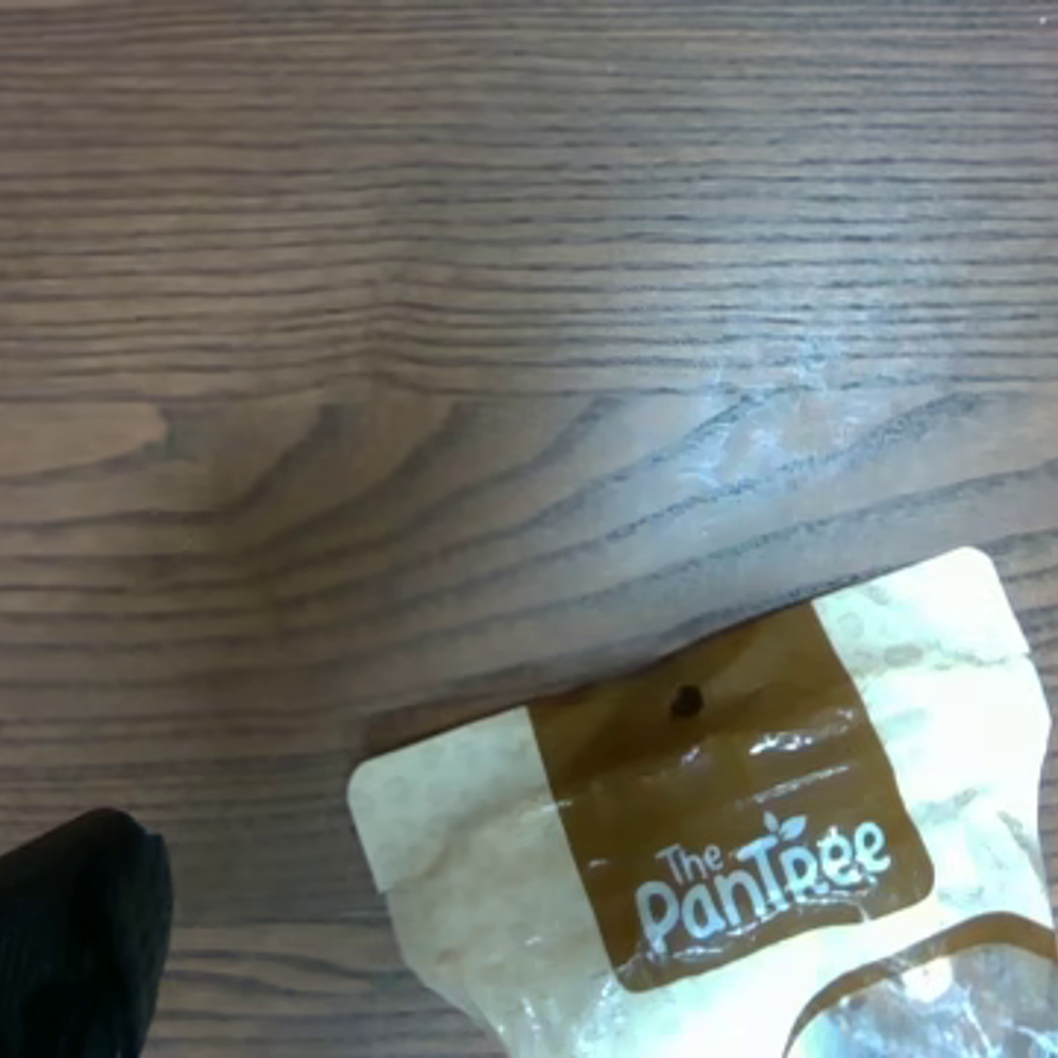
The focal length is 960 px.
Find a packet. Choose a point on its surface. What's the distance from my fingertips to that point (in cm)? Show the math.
Where the fingertips would meet: at (597, 869), depth: about 9.5 cm
Packet: at (706, 862), depth: about 20.0 cm
Ahead = object depth - fingertip depth = 20.0 - 9.5 = 10.5 cm
Right of the fingertips: about 2.2 cm
Down from the fingertips: about 3.5 cm
Distance = sqrt(ahead^2 + right^2 + down^2) = sqrt(10.5^2 + 2.2^2 + 3.5^2) = 11.3 cm
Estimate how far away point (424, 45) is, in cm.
21.1
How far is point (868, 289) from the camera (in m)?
0.22
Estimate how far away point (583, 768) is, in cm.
20.8
